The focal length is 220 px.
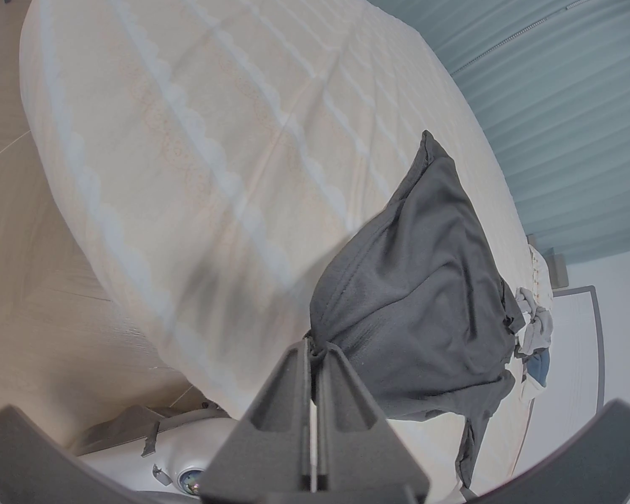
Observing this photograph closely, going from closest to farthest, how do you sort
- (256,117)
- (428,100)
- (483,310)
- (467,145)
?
(256,117)
(483,310)
(428,100)
(467,145)

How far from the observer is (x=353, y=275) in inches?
6.62

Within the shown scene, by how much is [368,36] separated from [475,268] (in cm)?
47.3

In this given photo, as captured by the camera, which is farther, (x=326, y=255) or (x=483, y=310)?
(x=483, y=310)

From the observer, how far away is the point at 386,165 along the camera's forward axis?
22.8 cm

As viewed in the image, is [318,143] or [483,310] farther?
[483,310]

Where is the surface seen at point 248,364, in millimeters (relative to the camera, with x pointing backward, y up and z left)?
(-123, -69, 40)

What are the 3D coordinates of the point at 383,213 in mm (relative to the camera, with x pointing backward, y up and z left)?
(-204, 37, -67)

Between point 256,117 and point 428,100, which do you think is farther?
point 428,100

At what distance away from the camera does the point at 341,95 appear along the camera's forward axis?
0.21 metres

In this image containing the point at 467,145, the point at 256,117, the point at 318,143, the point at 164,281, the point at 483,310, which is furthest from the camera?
the point at 467,145

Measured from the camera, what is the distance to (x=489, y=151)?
2.667 ft

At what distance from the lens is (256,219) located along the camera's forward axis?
0.14 m

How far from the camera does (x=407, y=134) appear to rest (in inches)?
10.74

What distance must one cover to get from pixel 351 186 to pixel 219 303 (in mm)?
146

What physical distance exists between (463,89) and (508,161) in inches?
22.25

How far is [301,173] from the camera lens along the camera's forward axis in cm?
16.3

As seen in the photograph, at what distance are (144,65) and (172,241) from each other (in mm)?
136

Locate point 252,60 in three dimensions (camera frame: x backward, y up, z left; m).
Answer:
(-0.149, 0.172, 0.057)

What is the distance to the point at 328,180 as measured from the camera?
0.586 ft

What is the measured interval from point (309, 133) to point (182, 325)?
0.17 metres

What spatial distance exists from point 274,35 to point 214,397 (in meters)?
0.33

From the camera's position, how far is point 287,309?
14.1 cm
